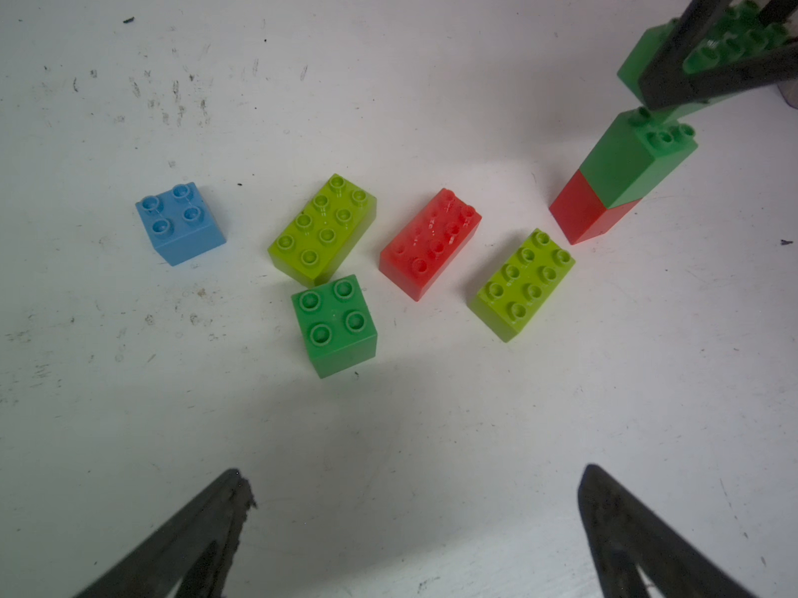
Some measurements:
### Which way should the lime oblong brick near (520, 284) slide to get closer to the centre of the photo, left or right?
left

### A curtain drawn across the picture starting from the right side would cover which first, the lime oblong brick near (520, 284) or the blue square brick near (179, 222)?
the lime oblong brick

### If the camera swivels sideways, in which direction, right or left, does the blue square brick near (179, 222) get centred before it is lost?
left

